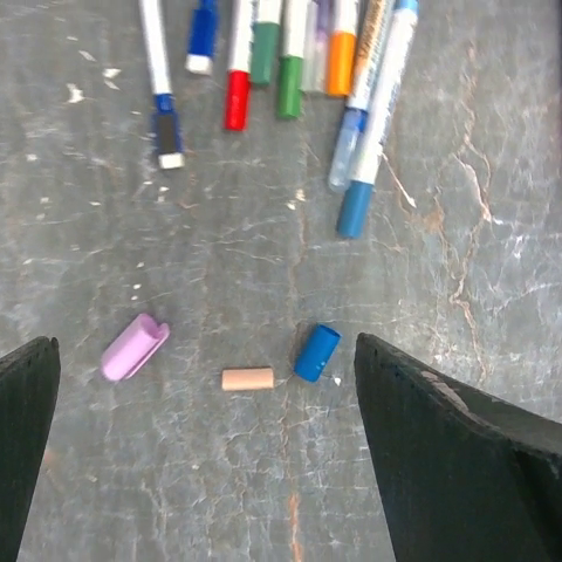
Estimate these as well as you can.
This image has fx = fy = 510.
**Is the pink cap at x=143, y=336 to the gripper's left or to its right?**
left

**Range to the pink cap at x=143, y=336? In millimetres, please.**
about 291 millimeters

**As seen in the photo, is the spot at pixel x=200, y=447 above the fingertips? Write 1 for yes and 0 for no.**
0

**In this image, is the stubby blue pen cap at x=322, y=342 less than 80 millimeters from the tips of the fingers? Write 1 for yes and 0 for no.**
0

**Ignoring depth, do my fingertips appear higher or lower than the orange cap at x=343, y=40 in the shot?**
lower

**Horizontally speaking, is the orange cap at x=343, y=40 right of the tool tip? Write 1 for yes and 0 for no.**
1

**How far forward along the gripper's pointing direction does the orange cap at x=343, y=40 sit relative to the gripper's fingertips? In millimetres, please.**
about 178 millimeters

